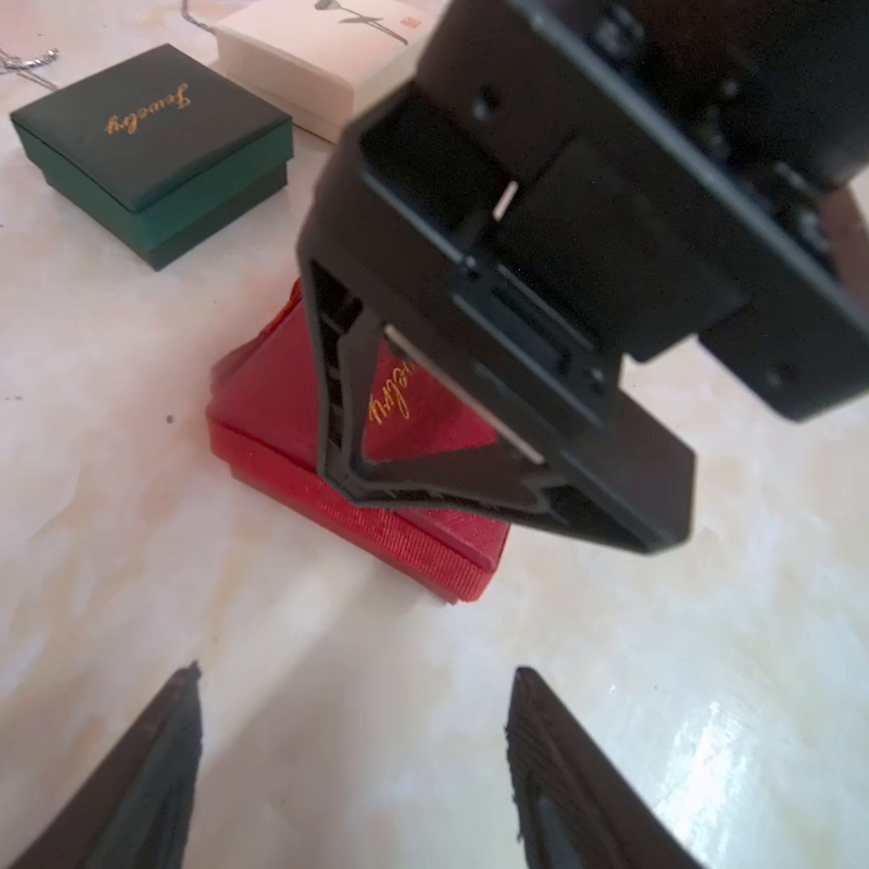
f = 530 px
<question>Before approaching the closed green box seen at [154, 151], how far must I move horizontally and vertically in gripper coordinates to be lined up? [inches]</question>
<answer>left 3.2 in and up 2.8 in</answer>
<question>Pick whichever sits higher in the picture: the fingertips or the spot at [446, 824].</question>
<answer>the fingertips</answer>
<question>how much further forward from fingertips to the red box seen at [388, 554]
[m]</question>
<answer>0.046 m</answer>
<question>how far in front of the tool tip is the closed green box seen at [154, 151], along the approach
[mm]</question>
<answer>165 mm</answer>
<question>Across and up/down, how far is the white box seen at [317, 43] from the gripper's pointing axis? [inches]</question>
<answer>left 0.8 in and up 4.5 in</answer>
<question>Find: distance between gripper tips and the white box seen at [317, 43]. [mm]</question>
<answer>274 mm</answer>
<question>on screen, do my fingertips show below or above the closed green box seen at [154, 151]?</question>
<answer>below</answer>
